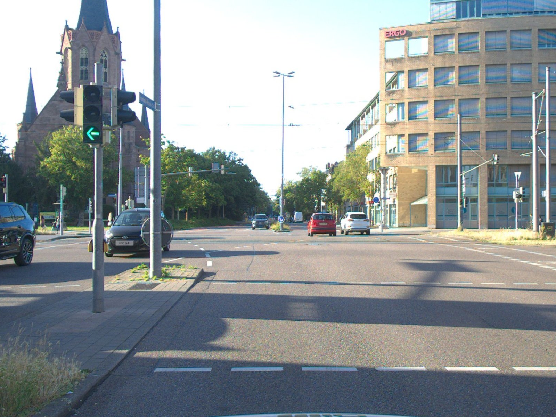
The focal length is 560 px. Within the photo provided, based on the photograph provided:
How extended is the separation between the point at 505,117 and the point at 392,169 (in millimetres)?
19193

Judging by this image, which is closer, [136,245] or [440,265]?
[440,265]

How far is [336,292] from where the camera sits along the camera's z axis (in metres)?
10.2

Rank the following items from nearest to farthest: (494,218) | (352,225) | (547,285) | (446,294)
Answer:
(446,294)
(547,285)
(352,225)
(494,218)

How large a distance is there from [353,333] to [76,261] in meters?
12.6

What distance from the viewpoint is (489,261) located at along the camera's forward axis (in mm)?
15883

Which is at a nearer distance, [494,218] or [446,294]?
[446,294]

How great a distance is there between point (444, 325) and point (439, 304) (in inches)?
65.0

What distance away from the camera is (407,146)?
64.0 meters

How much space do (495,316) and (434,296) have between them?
76.1 inches

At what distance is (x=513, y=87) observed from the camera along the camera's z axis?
2396 inches

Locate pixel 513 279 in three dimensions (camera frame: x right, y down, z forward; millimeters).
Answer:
(5102, 1475, 12012)

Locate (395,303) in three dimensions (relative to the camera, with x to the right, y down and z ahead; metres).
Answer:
(1.90, 1.46, 9.03)

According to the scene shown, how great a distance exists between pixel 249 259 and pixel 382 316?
9105 mm

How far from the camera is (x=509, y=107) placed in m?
61.0

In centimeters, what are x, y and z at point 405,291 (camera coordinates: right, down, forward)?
(240, 148, 1050)

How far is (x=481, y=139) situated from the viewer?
61.5 m

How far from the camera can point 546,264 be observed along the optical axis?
15280 mm

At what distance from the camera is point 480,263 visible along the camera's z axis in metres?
15.3

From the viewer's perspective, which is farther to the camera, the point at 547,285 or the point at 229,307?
the point at 547,285

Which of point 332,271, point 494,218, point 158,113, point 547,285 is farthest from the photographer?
point 494,218

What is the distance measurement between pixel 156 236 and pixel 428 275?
6125mm

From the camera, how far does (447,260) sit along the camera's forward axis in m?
16.4
